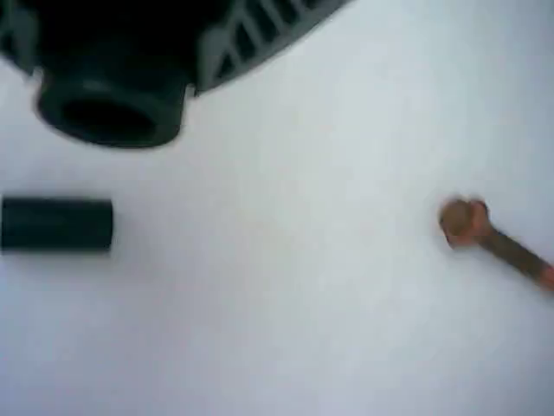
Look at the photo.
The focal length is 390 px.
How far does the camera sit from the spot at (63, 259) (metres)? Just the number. 0.345
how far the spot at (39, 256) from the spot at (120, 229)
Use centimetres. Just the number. 8.0
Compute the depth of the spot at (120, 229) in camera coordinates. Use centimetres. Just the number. 34.1
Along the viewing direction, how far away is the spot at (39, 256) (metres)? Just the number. 0.350
